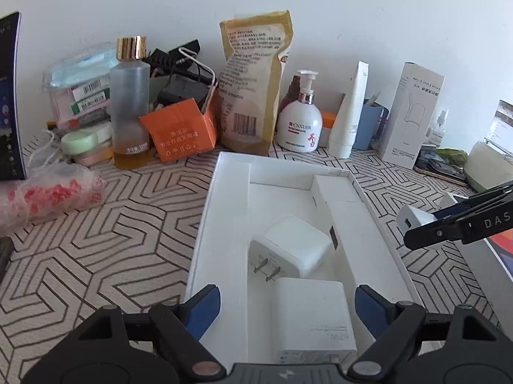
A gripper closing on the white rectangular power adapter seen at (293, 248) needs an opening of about 53 mm.
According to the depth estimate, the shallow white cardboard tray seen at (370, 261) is 226 mm from the camera.
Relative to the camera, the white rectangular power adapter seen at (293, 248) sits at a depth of 218 mm.
